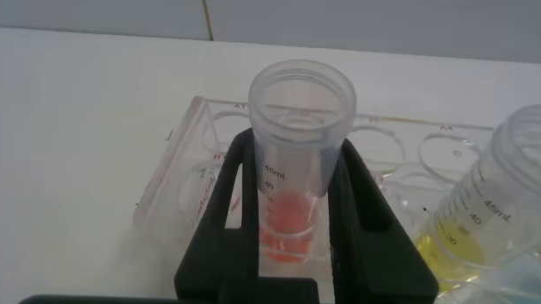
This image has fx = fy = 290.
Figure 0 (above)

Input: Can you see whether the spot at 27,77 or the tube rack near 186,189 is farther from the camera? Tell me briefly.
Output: The spot at 27,77, it's more distant.
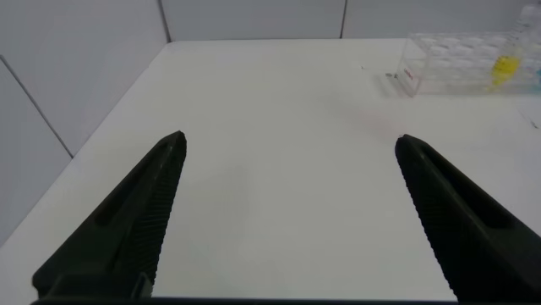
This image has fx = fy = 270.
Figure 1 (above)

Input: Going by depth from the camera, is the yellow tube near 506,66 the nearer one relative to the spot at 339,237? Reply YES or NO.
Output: NO.
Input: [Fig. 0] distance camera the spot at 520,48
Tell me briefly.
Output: Depth: 0.277 metres.
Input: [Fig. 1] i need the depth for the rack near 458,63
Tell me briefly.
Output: It's 0.412 metres away.
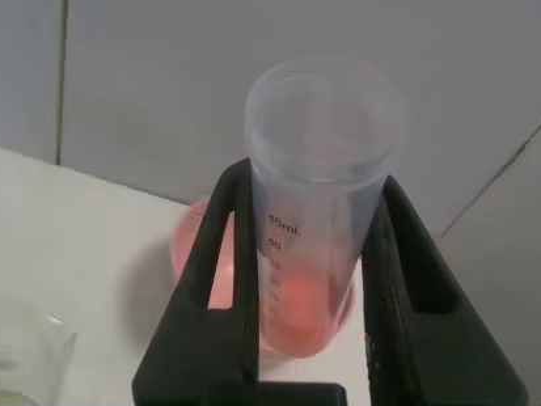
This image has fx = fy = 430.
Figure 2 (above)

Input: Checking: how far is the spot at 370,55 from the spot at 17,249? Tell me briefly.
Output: About 0.319 metres.
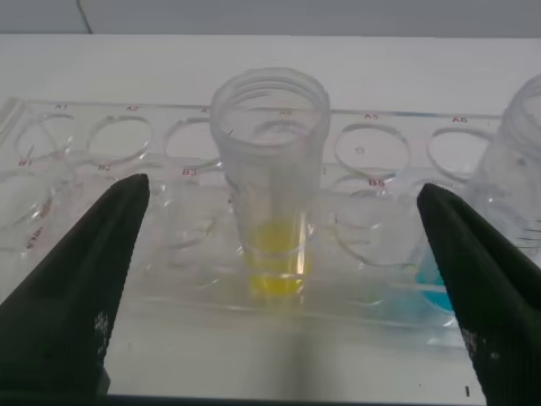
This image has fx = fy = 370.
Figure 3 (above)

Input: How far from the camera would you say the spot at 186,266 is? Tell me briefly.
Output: I'd estimate 0.190 metres.
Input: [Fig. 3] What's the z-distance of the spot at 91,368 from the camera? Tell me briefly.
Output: 0.076 metres from the camera.
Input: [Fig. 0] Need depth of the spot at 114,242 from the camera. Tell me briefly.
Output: The camera is 0.185 metres from the spot at 114,242.
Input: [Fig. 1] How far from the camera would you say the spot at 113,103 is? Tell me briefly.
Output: 0.424 metres from the camera.
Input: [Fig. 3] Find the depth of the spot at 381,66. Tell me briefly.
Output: It's about 0.293 metres away.
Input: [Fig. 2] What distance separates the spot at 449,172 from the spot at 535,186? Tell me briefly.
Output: About 0.088 metres.
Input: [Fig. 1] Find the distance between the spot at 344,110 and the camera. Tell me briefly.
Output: Approximately 0.408 metres.
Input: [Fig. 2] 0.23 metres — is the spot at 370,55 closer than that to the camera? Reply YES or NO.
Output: NO.
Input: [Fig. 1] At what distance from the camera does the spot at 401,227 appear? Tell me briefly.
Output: 0.262 metres from the camera.
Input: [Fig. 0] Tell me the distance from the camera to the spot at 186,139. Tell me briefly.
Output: Maybe 0.143 metres.
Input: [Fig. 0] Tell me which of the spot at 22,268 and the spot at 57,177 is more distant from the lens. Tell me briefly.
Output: The spot at 57,177.
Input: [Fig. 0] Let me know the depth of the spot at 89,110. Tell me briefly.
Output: The depth is 0.265 metres.
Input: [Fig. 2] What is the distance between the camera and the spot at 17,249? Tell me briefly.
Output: About 0.339 metres from the camera.
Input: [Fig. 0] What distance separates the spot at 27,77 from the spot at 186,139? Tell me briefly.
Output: approx 0.283 metres
